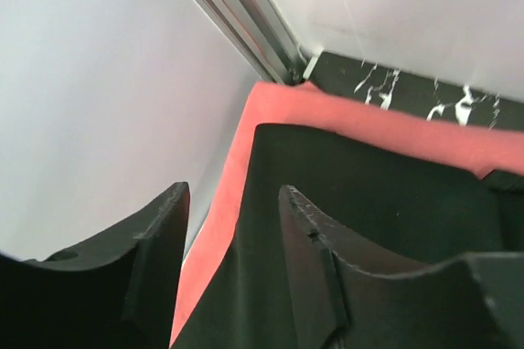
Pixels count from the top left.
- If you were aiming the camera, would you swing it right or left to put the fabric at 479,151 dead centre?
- right
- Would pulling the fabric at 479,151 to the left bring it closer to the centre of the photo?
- yes
